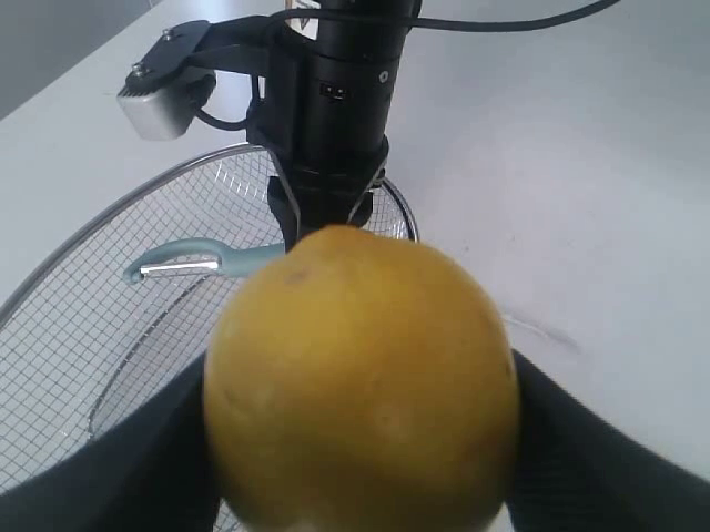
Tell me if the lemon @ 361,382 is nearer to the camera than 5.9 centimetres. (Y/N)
N
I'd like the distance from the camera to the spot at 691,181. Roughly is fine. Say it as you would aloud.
Thirty-nine centimetres
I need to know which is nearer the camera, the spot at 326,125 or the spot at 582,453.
The spot at 582,453
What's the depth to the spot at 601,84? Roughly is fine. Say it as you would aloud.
Forty-seven centimetres
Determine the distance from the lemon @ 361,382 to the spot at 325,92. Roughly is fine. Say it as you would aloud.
Nineteen centimetres
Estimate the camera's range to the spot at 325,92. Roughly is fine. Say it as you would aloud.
Twenty-four centimetres
